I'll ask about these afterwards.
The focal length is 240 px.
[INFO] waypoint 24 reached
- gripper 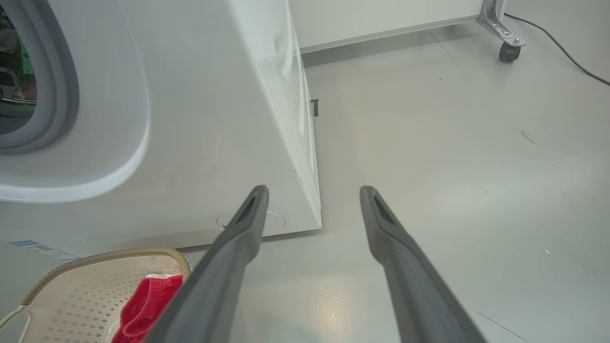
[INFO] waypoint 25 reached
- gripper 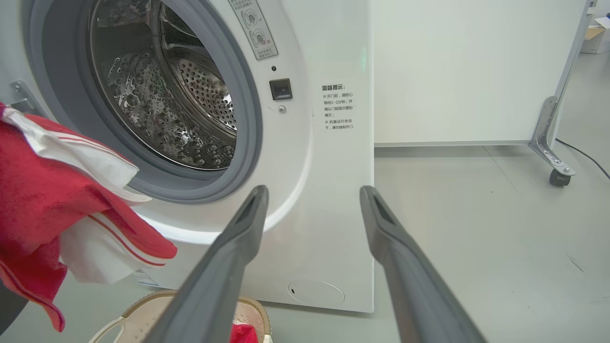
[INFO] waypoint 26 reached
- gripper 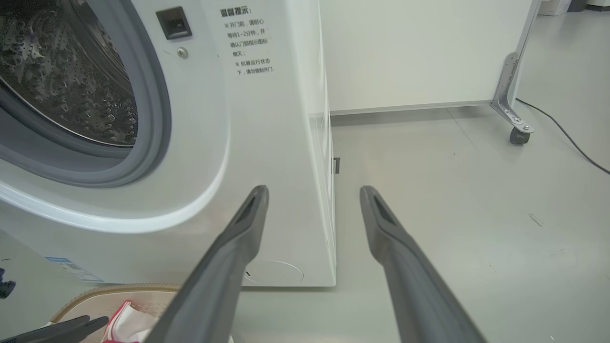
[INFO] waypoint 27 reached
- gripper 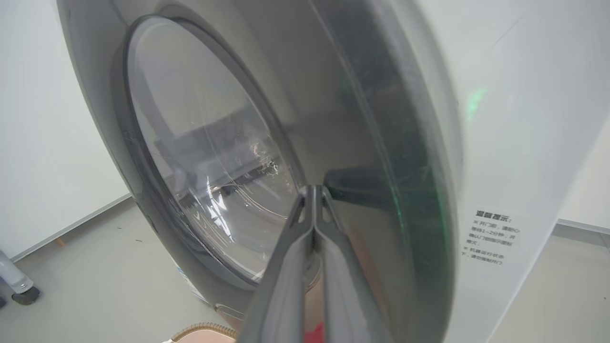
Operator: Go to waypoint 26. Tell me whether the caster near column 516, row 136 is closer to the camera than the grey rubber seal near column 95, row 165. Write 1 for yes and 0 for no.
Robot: 0
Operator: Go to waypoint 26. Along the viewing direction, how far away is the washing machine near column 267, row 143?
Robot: It's about 0.226 meters away.
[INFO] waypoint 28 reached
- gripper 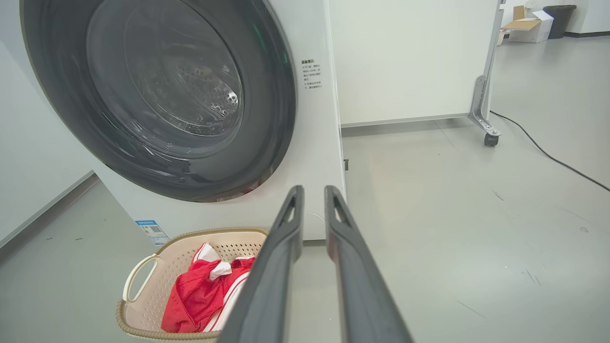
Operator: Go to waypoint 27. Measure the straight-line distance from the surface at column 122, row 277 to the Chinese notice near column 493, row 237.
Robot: Roughly 0.908 meters.
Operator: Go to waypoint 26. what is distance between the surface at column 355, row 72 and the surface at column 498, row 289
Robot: My estimate is 0.664 meters.
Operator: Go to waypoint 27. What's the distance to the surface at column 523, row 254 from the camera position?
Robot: Depth: 0.153 meters.
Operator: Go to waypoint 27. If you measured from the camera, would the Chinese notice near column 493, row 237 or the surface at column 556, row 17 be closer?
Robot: the surface at column 556, row 17
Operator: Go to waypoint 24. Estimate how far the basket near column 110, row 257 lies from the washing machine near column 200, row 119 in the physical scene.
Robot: Just about 0.269 meters.
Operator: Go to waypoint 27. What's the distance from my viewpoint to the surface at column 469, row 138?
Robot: Depth: 0.140 meters.
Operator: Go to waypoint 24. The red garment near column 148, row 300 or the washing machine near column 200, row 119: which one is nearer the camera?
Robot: The washing machine.
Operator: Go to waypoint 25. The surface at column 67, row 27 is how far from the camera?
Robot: Maybe 0.275 meters.
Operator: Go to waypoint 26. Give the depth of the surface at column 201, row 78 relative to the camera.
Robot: Depth: 0.203 meters.
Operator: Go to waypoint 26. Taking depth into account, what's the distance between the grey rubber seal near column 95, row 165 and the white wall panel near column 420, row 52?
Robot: Best guess: 0.805 meters.
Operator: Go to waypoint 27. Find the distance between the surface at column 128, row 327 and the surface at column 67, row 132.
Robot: 0.662 meters
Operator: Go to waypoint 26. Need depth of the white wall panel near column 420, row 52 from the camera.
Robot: About 0.669 meters.
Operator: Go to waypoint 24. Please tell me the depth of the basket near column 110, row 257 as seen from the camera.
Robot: Approximately 0.328 meters.
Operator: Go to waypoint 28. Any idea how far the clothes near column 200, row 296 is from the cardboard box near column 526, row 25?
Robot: Roughly 3.252 meters.
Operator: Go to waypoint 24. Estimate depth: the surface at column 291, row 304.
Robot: About 0.372 meters from the camera.
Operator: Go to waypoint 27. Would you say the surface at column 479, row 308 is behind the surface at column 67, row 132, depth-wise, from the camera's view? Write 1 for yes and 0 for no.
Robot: 0
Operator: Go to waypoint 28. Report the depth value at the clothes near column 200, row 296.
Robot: It's roughly 0.445 meters from the lens.
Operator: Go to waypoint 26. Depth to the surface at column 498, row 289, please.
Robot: 0.409 meters from the camera.
